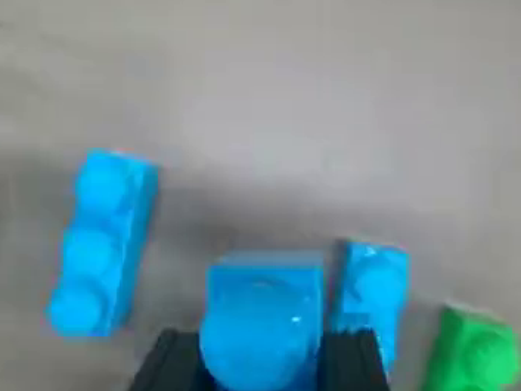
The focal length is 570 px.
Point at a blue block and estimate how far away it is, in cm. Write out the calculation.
Pixel: (117, 186)
Opposite edges: (82, 336), (123, 156)
Size in the image = √((123 − 82)² + (336 − 156)²) = 185 px
True size ≈ 9.2 cm
Distance = focal length × true size / size in the image = 570 × 9.2 / 185 = 28.3 cm
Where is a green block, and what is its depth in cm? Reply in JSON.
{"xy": [474, 363], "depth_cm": 29.8}
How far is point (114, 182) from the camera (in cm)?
28.3
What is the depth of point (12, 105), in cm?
33.4
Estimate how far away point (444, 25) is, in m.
0.349
